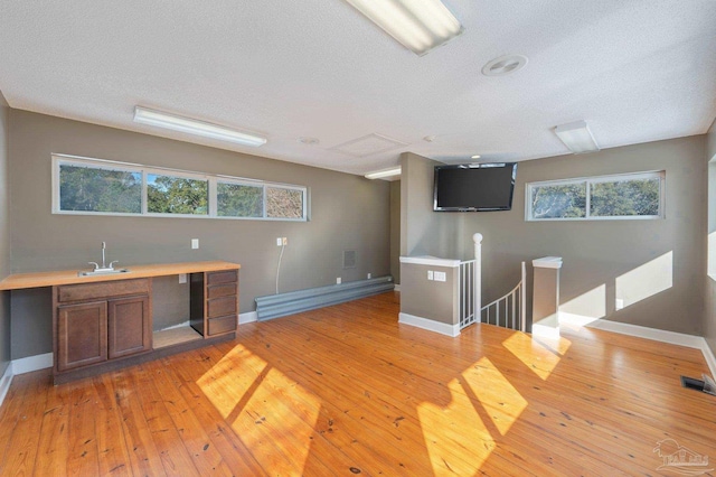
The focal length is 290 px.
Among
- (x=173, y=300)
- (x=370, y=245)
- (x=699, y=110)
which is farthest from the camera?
(x=370, y=245)

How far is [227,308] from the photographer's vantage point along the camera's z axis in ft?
11.9

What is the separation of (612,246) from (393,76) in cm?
400

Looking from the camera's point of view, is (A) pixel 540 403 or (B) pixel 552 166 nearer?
(A) pixel 540 403

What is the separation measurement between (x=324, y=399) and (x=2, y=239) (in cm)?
317

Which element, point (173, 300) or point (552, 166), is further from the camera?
point (552, 166)

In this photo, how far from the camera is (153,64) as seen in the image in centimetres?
207

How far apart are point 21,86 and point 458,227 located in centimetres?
575

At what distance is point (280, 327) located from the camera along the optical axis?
4.18 meters

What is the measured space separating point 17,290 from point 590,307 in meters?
6.85

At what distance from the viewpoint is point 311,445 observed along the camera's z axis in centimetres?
187

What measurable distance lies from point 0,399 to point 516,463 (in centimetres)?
385

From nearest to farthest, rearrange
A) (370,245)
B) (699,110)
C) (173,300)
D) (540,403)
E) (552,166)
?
(540,403) < (699,110) < (173,300) < (552,166) < (370,245)

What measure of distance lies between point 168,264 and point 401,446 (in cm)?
331

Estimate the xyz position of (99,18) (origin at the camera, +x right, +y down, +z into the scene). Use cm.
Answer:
(-146, -124, 163)

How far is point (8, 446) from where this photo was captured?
184 cm

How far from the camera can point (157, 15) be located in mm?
1608

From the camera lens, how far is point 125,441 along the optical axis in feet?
6.24

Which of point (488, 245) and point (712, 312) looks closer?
point (712, 312)

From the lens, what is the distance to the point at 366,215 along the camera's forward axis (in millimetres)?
6285

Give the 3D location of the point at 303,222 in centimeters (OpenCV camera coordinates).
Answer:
(-97, -29, 518)

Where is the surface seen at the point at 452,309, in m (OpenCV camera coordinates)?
(1.25, 0.94, 3.82)

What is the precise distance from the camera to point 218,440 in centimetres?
191
